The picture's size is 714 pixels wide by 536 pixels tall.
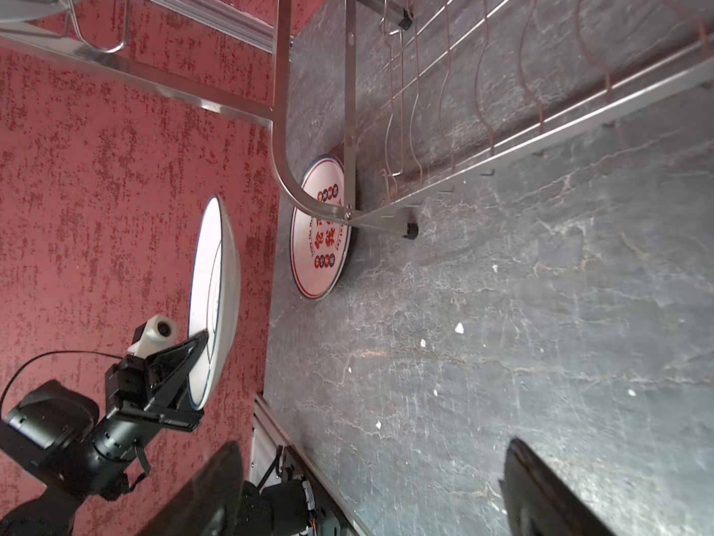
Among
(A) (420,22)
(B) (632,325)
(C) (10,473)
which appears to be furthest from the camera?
(C) (10,473)

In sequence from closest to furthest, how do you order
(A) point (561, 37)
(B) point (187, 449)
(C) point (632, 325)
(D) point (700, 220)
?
(D) point (700, 220) → (C) point (632, 325) → (A) point (561, 37) → (B) point (187, 449)

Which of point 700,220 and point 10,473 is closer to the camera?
point 700,220

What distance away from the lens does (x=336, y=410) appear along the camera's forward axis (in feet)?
1.520

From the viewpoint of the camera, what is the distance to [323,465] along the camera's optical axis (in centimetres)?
48.3

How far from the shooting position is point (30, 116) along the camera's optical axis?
562 mm

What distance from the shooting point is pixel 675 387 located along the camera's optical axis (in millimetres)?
171

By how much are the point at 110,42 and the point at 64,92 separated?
117mm

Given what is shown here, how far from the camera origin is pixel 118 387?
363 mm

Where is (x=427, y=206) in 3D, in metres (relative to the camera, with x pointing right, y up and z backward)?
(0.071, 0.058, -0.340)

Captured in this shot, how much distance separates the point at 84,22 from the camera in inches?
23.46

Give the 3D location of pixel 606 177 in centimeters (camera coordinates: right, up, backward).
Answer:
(15.5, 5.2, -20.5)

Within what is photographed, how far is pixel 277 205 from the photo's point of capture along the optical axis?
77.8cm

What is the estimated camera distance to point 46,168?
1.879 ft

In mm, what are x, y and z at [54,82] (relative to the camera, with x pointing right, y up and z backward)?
(-499, 284, -576)

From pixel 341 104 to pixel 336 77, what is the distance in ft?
0.169

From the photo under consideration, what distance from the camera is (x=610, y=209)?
0.202m

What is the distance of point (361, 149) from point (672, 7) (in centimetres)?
32.3

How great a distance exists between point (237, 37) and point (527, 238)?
2.449 feet

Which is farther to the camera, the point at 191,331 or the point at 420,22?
the point at 191,331

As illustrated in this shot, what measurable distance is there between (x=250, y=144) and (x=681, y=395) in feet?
2.512

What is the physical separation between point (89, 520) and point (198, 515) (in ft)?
2.626

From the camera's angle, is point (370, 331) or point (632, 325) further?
point (370, 331)
